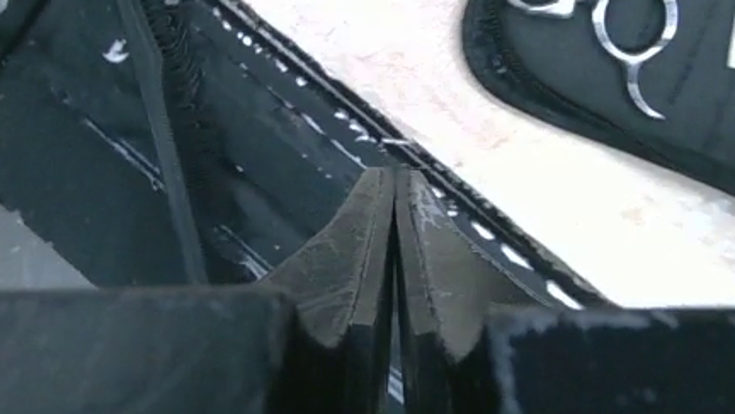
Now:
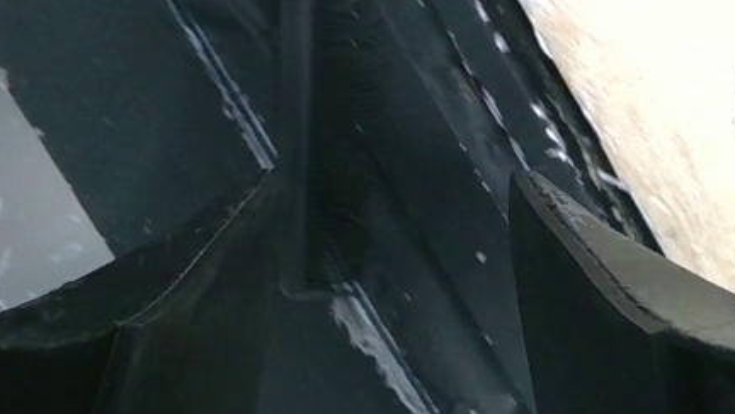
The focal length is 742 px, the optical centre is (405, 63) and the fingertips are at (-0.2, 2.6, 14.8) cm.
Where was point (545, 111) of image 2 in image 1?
[345, 114]
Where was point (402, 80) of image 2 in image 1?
[250, 130]
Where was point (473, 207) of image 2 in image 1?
[324, 191]
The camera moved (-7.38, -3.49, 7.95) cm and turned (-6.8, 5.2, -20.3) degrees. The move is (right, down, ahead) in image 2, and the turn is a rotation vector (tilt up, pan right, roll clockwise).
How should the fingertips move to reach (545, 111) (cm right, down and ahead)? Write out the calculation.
Same point in image 1: (345, 114)
Lens distortion: small
Without the rotation = (345, 114) rotated by (6.8, -5.2, 20.3) degrees = (279, -9)
Shift in x = 279 − 545 = -266 px
Pixels from centre = 279 − 405 = -126 px
Depth = (focal length × move right − pixels from centre × move ahead) ÷ shift = (742 × (-7.38) − (-126) × 7.95) ÷ (-266) = (-5475.96 − (-1001.7)) ÷ (-266) = -4474.26 ÷ (-266) = 16.8 cm
Right of the camera = (x − centre x) × depth ÷ focal length = (545 − 405) × 16.8 ÷ 742 = 3.2 cm
Down from the camera = (y − centre y) × depth ÷ focal length = (111 − 63) × 16.8 ÷ 742 = 1.1 cm
Offset = (right, down, depth) − fingertips = (3.2, 1.1, 16.8) − (-0.2, 2.6, 14.8) = (3.4, -1.5, 2.0) cm
Between the fingers? no
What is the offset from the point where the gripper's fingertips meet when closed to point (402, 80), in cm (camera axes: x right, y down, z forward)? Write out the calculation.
Same point in image 1: (250, 130)
Lens distortion: small
Without the rotation = (250, 130) rotated by (6.8, -5.2, 20.3) degrees = (181, -27)
Shift in x = 181 − 402 = -221 px
Pixels from centre = 181 − 405 = -224 px
Depth = (focal length × move right − pixels from centre × move ahead) ÷ shift = (742 × (-7.38) − (-224) × 7.95) ÷ (-221) = (-5475.96 − (-1780.8)) ÷ (-221) = -3695.16 ÷ (-221) = 16.7 cm
Right of the camera = (x − centre x) × depth ÷ focal length = (402 − 405) × 16.7 ÷ 742 = -0.1 cm
Down from the camera = (y − centre y) × depth ÷ focal length = (80 − 63) × 16.7 ÷ 742 = 0.4 cm
Offset = (right, down, depth) − fingertips = (-0.1, 0.4, 16.7) − (-0.2, 2.6, 14.8) = (0.1, -2.2, 1.9) cm
Between the fingers? no
